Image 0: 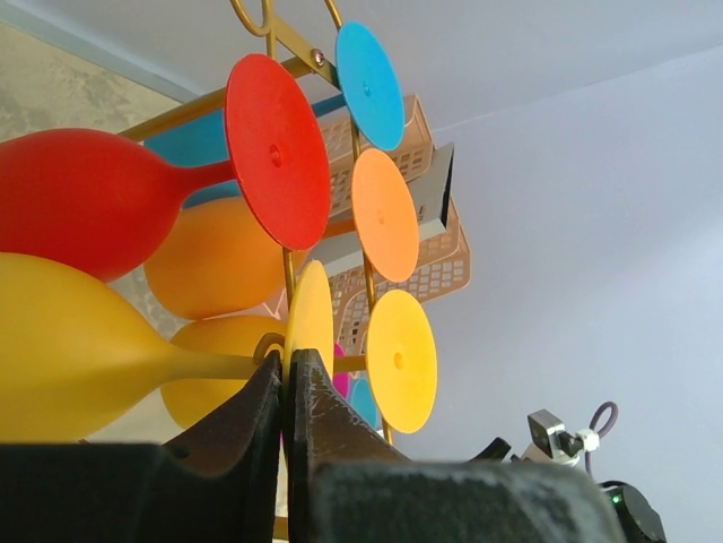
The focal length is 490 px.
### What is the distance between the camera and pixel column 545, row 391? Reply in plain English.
The camera is 943mm from pixel column 545, row 391.

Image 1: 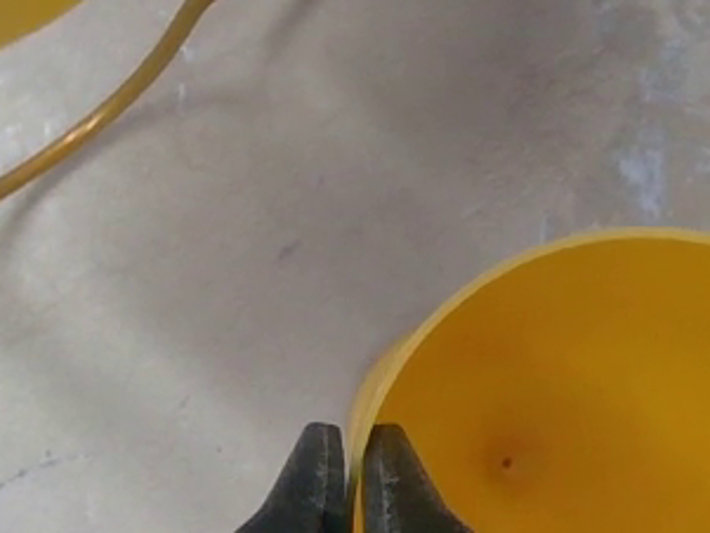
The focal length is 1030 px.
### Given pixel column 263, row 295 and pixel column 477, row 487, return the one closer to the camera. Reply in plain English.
Pixel column 477, row 487, it seems.

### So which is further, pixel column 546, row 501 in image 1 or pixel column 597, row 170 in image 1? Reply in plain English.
Pixel column 597, row 170 in image 1 is more distant.

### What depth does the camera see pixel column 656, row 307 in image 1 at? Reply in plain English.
153mm from the camera.

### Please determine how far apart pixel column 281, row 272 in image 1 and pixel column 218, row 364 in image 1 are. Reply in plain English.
Straight line: 32mm.

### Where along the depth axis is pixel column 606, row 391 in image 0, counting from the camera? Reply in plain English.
Roughly 903mm.

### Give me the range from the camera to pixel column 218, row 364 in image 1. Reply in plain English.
Estimated at 294mm.

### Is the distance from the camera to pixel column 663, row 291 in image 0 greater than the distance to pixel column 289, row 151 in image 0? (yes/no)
yes

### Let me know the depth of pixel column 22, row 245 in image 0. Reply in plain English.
Roughly 192mm.

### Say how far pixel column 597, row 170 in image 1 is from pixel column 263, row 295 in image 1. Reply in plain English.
I get 107mm.

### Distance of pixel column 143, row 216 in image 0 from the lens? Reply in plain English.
I'd say 207mm.

